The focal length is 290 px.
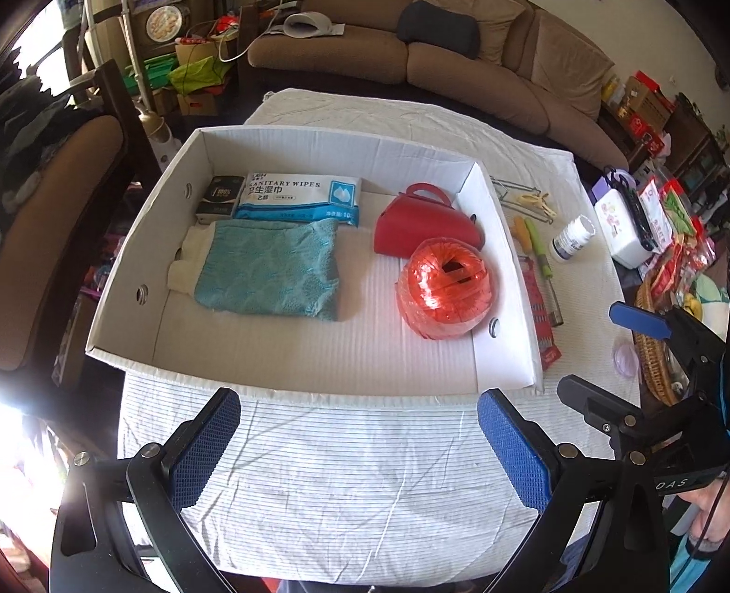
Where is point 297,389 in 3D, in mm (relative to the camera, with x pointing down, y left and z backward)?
(94, 68, -274)

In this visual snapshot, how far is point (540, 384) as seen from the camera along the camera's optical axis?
0.203 m

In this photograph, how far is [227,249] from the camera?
1.043 ft

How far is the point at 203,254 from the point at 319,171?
0.194 metres

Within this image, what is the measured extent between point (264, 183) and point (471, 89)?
0.962 meters

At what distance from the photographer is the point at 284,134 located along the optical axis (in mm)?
317

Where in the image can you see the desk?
(347, 466)

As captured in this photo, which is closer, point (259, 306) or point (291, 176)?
point (259, 306)

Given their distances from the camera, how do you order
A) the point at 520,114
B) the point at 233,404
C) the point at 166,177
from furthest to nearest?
the point at 520,114 > the point at 166,177 > the point at 233,404

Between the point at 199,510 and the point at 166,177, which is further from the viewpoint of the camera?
the point at 166,177

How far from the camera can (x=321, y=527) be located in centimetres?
22.0

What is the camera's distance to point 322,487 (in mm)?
240

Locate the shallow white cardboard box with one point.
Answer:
(282, 389)

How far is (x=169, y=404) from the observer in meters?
0.243

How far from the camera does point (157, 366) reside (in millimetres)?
254

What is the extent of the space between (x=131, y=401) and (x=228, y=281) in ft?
0.624

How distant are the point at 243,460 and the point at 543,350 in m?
0.405

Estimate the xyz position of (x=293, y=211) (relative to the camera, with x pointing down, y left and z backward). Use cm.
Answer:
(-10.9, 9.1, -34.8)

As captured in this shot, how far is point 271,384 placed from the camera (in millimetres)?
272

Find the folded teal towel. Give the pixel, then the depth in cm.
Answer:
(268,270), 32.0 cm
